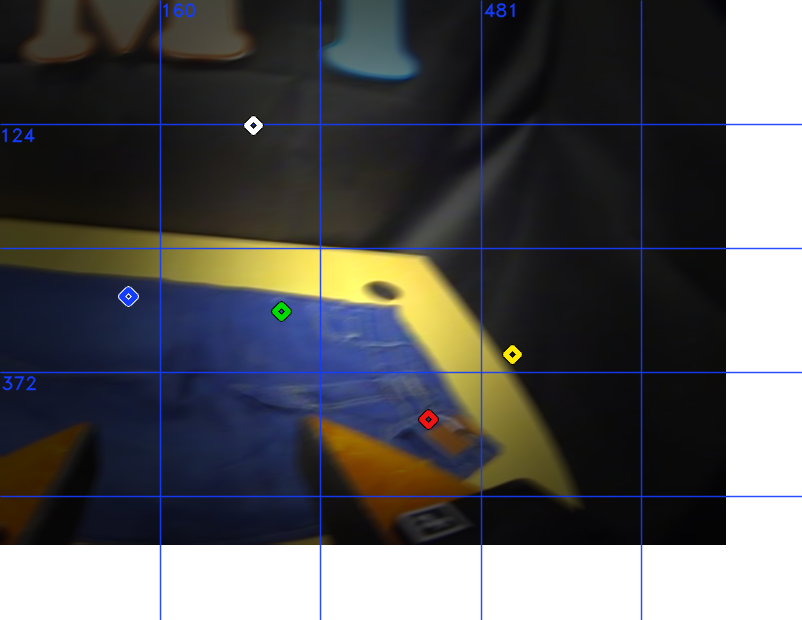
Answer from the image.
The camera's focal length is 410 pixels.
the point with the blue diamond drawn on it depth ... 17.7 inches
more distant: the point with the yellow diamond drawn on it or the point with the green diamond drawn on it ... the point with the yellow diamond drawn on it
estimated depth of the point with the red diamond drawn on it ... 16.0 inches
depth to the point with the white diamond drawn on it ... 23.5 inches
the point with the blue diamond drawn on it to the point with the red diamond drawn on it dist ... 15.8 inches
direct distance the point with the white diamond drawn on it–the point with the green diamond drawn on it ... 13.5 inches
